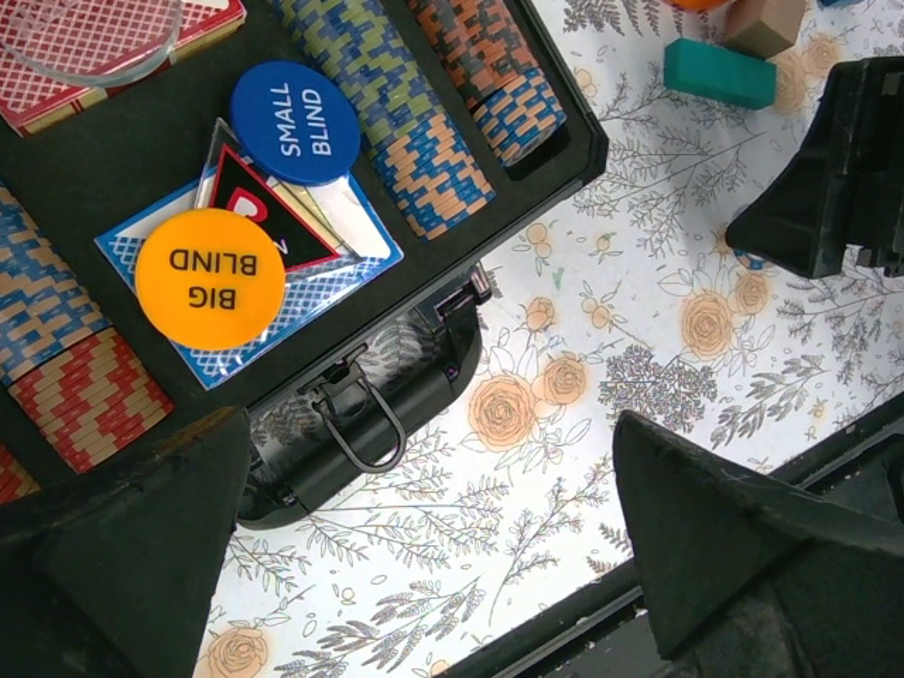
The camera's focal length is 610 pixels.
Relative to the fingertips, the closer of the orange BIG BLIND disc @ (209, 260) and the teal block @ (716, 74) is the orange BIG BLIND disc.
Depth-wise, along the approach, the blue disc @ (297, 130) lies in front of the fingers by 119mm.
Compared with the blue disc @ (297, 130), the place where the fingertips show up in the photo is lower.
